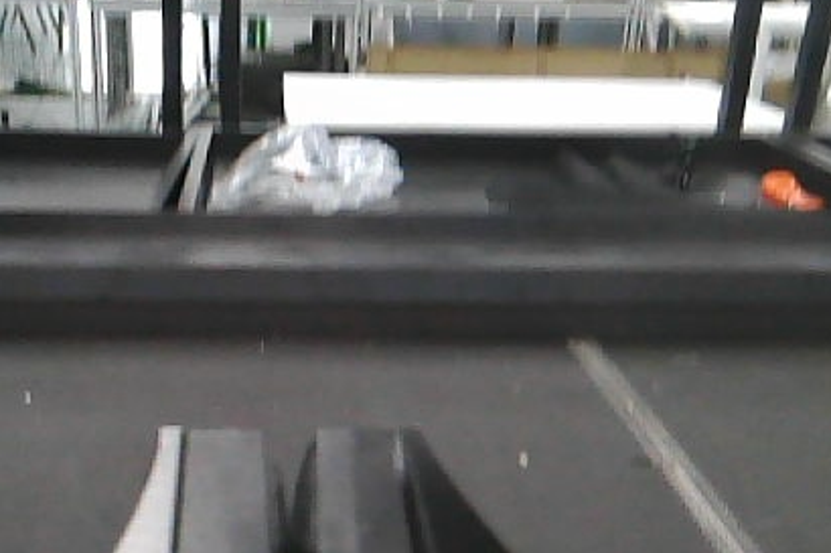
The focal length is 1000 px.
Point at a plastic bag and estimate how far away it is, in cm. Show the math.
Location: (296, 167)
Opposite edges: (231, 166), (401, 173)
Span in the image = √((401 − 231)² + (173 − 166)²) = 170 px
Actual span ≈ 28.7 cm
Depth = focal length × actual span ÷ span in the image = 1000 × 28.7 ÷ 170 = 168.8 cm
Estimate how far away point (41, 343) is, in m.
0.923
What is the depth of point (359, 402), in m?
0.823
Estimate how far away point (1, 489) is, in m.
0.706
